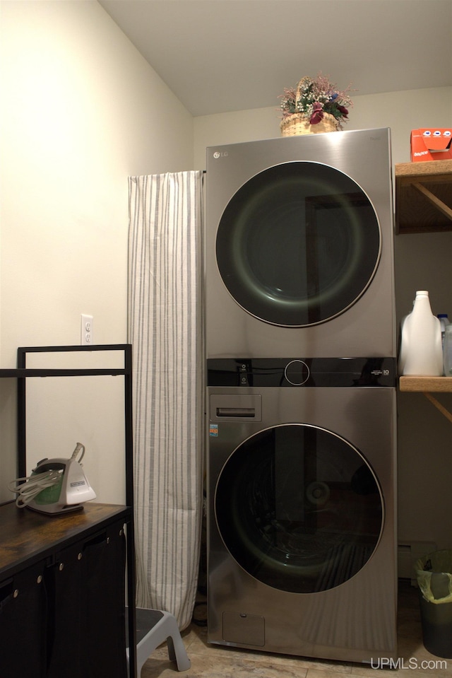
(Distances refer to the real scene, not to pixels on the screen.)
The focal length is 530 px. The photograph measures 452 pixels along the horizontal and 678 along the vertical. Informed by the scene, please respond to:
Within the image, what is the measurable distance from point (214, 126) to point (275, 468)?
197cm

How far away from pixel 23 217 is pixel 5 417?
578mm

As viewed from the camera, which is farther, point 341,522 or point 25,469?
point 341,522

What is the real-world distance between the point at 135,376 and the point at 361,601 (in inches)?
45.6

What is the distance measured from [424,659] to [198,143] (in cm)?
262

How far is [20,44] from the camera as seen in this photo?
1539mm

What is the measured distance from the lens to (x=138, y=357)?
2.15 m

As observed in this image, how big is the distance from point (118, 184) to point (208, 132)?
1.03 m

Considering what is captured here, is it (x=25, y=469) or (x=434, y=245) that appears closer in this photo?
(x=25, y=469)

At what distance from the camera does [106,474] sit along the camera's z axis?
2014 millimetres

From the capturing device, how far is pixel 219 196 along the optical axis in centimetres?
200

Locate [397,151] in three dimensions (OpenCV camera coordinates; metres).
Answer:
(0.86, -0.94, 2.66)

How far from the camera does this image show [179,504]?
207 centimetres

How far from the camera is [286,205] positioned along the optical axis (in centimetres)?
194

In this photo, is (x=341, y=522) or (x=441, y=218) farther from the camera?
(x=441, y=218)

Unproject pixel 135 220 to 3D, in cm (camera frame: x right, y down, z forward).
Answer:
(-37, -49, 220)

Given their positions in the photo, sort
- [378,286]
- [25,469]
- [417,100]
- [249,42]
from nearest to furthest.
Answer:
[25,469] < [378,286] < [249,42] < [417,100]

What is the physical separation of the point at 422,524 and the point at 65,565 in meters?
1.98

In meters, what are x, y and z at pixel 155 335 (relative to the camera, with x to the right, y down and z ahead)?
(-0.28, -0.01, 2.14)

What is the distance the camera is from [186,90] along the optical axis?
2697 millimetres

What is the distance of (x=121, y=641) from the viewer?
4.34ft

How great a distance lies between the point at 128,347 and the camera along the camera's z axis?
1388mm

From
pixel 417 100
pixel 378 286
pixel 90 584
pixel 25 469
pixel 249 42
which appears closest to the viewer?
pixel 90 584
